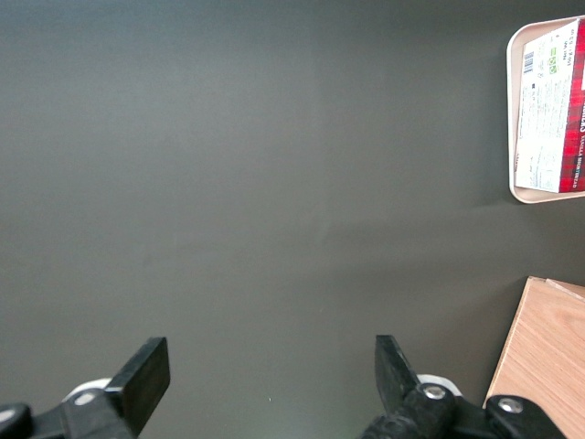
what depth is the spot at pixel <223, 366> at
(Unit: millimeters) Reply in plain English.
The distance between the lens and the spot at pixel <223, 366> is 628 millimeters.
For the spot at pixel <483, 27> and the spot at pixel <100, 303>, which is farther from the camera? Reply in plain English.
Of the spot at pixel <483, 27> and the spot at pixel <100, 303>, the camera is farther from the spot at pixel <100, 303>.
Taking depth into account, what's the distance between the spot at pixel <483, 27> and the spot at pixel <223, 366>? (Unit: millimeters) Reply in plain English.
The direct distance between the spot at pixel <483, 27> and the spot at pixel <223, 366> works out to 676 millimeters.
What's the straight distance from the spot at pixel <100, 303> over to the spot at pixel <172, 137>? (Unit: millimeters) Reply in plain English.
Between the spot at pixel <100, 303> and the spot at pixel <172, 137>, the distance is 308 millimeters.
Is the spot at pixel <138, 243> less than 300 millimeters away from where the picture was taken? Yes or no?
No
